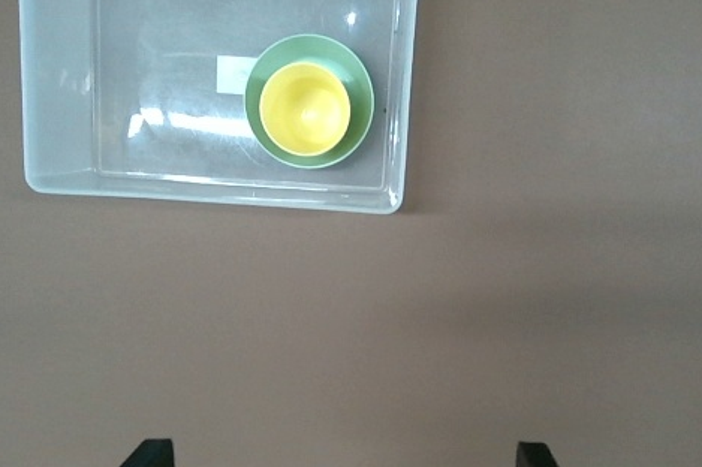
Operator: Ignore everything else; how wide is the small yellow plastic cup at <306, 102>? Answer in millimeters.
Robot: 77 millimetres.
